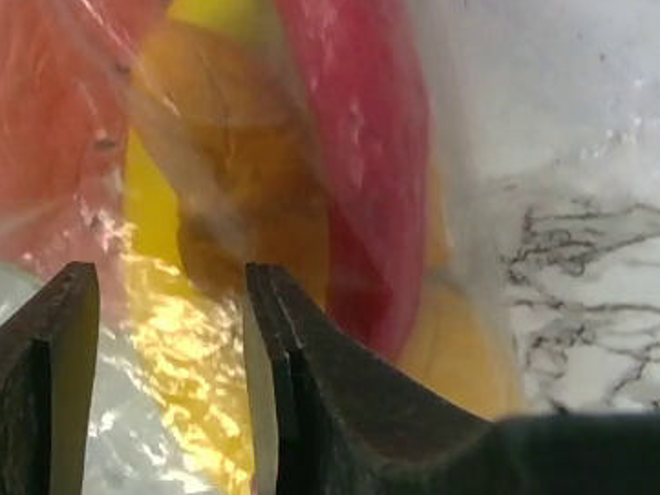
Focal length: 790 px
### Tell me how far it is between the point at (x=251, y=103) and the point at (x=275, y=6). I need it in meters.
0.02

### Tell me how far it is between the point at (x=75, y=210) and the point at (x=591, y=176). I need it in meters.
0.12

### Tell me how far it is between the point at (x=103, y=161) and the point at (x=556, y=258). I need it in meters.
0.11

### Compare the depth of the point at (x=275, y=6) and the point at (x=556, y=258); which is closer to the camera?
point at (x=275, y=6)

